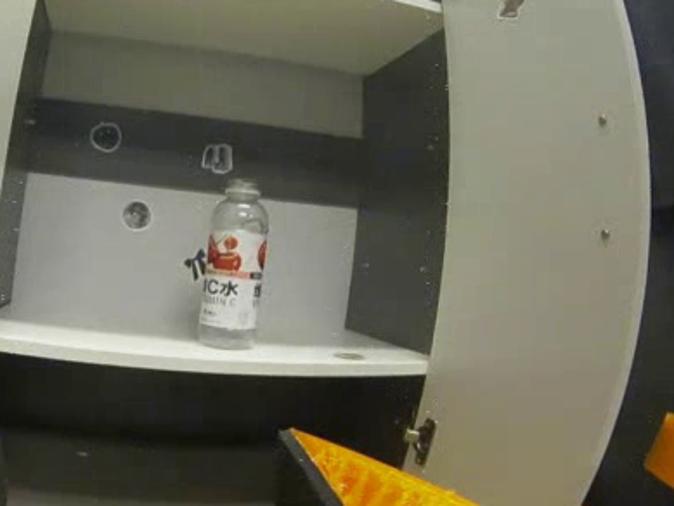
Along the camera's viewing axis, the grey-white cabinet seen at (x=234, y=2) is fifty-six centimetres out.
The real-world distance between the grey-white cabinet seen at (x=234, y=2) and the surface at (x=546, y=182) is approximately forty centimetres.
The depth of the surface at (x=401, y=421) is sixty-one centimetres.
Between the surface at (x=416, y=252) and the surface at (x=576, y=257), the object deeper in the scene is the surface at (x=416, y=252).
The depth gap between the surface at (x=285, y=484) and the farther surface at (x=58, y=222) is fifty centimetres.
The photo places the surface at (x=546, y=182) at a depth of forty-five centimetres.
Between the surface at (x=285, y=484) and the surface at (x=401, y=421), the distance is fifty centimetres.
